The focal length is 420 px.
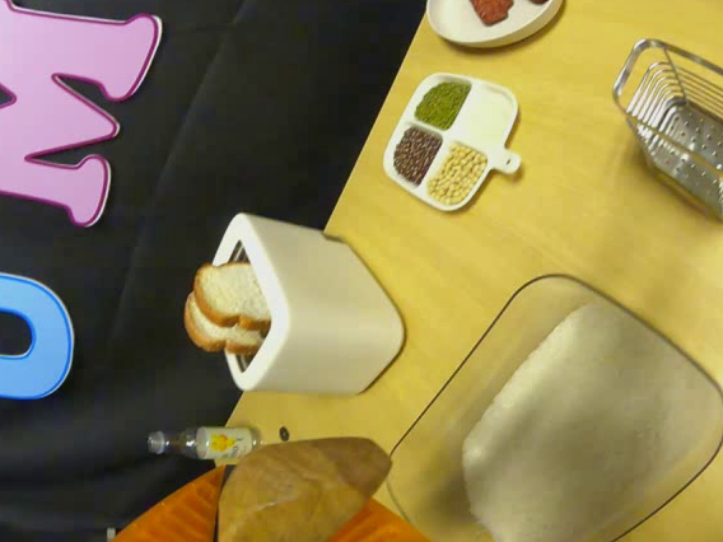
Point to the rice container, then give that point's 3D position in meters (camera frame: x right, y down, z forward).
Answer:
(588, 430), at (0.166, 0.117, 0.229)

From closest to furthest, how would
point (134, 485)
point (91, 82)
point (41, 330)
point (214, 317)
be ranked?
point (214, 317) < point (91, 82) < point (41, 330) < point (134, 485)

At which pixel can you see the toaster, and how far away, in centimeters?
(308,322), 35.0 centimeters

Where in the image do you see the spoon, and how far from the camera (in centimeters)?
[293,513], 7.5 centimeters

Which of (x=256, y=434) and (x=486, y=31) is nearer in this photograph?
(x=486, y=31)

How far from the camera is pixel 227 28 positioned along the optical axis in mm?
472

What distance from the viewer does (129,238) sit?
52.1 centimetres

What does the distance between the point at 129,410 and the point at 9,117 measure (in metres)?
0.62

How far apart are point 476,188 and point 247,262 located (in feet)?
0.82

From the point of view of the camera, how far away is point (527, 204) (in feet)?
1.16

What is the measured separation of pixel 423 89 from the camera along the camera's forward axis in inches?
18.15

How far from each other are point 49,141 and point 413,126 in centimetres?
47.8

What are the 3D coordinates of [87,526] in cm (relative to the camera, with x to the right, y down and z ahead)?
(-65.6, 76.5, 67.4)

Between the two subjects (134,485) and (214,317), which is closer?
(214,317)

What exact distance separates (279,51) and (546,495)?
671 millimetres

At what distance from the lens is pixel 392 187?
504 millimetres

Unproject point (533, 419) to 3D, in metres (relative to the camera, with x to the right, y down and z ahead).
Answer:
(0.136, 0.120, 0.268)

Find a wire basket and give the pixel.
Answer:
(696, 127)

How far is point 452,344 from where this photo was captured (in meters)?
0.40

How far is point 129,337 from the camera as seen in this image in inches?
22.73

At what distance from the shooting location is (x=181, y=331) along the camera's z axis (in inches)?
24.53
